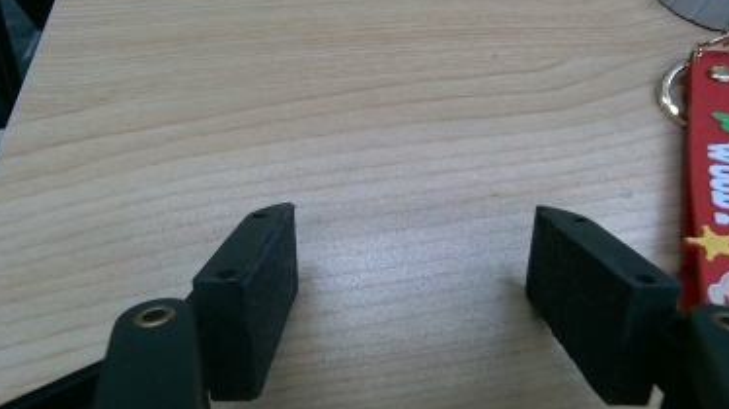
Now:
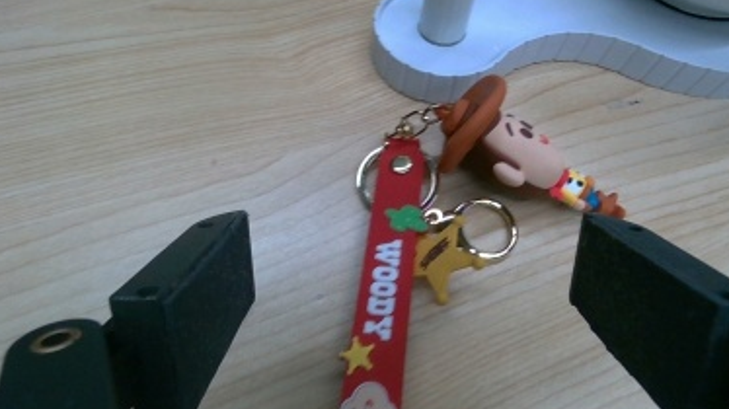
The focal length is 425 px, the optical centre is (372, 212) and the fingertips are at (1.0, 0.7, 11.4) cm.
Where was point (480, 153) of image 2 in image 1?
out of view
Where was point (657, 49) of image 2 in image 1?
out of view
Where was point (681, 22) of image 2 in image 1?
out of view
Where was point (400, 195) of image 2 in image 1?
out of view
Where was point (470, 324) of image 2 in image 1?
out of view
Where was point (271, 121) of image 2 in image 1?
[550, 30]
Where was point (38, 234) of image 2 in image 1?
[324, 92]
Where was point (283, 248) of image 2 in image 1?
[579, 141]
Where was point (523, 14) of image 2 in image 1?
out of view
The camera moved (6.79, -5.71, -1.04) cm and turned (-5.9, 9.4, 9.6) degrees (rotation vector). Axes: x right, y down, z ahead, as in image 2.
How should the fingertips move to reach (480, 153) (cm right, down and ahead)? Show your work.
In image 1: out of view, so can't triangulate
Depth ~ 14.7 cm
Right of the camera = (x - centre x) * depth / focal length = (480 - 372) * 14.7 / 425 = 3.7 cm
Down from the camera = (y - centre y) * depth / focal length = (153 - 212) * 14.7 / 425 = -2.0 cm
Offset = (right, down, depth) - fingertips = (3.7, -2.0, 14.7) - (1.0, 0.7, 11.4) = (2.7, -2.7, 3.3) cm
Between the fingers? no
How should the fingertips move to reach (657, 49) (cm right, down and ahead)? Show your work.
In image 1: out of view, so can't triangulate
Depth ~ 18.0 cm
Right of the camera ~ 12.2 cm
Down from the camera ~ -7.0 cm
Offset = (right, down, depth) - fingertips = (12.2, -7.0, 18.0) - (1.0, 0.7, 11.4) = (11.2, -7.7, 6.6) cm
Between the fingers? no
